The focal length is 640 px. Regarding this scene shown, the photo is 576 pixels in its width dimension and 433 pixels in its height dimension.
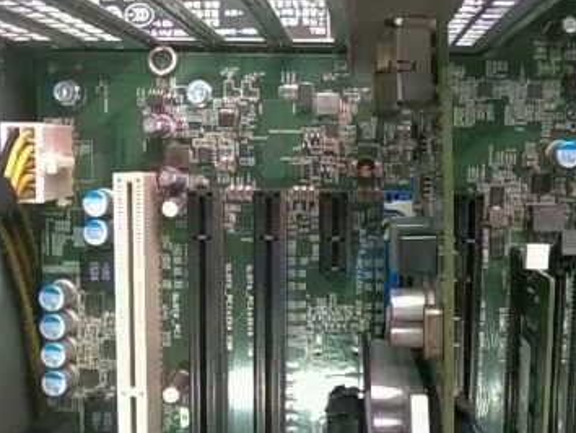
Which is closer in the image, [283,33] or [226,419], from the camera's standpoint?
[283,33]

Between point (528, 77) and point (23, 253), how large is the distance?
0.544 ft

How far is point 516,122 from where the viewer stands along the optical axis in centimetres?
19.4

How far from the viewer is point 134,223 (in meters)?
0.197

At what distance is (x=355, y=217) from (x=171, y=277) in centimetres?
6.2

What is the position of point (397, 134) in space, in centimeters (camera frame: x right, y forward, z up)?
(3.5, 19.8, 2.6)

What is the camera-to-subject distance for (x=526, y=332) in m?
0.193

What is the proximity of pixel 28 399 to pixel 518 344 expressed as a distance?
160 mm

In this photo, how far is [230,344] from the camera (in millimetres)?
209

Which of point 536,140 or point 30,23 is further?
point 536,140

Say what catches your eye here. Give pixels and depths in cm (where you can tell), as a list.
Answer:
- green motherboard (262, 124): 20.3 cm
- gpu (410, 310)

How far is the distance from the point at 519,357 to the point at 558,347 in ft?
0.042

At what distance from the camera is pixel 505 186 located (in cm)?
19.6

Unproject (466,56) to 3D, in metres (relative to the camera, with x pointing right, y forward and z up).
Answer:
(0.055, 0.193, 0.050)

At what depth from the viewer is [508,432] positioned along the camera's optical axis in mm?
201

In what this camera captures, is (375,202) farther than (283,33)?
Yes

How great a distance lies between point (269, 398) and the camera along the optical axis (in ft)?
0.685

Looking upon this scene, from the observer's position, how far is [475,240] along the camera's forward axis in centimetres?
19.1
